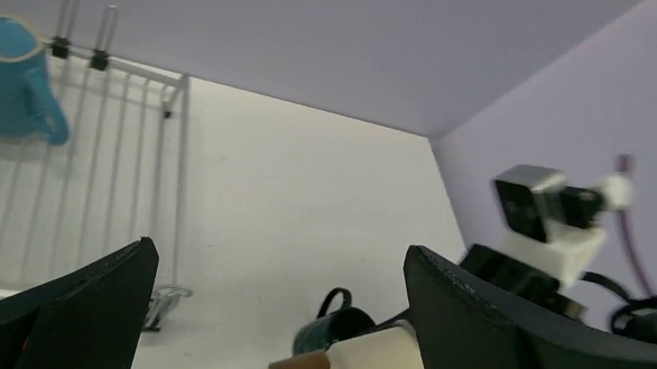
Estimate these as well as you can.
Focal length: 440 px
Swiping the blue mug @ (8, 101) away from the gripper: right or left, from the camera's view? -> Left.
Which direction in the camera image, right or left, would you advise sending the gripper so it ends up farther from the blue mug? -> Right.
